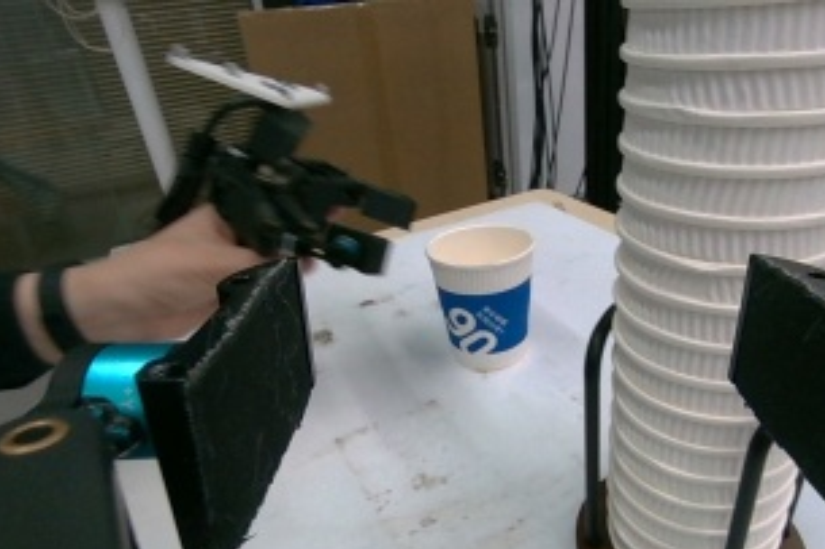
Question: In the real world, how wide is the cup? (Unit: centimetres)
Answer: 6.4 centimeters.

Question: What's the overall length of the cup? (Unit: centimetres)
Answer: 10.8 centimeters.

